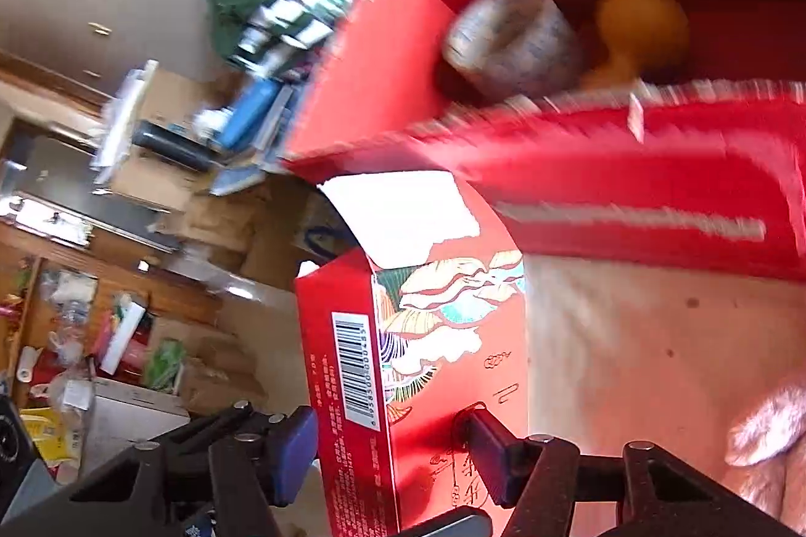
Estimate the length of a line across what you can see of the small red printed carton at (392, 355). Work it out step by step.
Real size: about 7.3 cm
Edges: (306, 363), (525, 344)
Size in pixels = sqrt((525 - 306)^2 + (363 - 344)^2) = 220 px
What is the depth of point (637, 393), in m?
0.199
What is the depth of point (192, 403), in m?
1.657
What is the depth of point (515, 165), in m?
0.167
